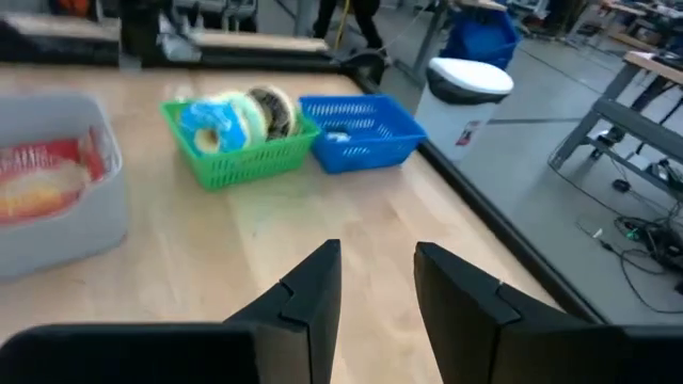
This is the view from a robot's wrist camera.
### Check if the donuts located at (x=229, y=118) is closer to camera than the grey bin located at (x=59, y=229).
Nope.

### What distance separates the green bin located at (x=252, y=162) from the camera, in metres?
0.380 m.

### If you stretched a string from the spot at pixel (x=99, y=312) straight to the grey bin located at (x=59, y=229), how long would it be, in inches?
2.7 in.

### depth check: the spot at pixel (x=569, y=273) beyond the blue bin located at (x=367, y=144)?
Yep.

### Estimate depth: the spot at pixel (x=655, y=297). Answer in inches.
66.9 in.

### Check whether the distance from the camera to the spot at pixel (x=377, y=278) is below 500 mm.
Yep.

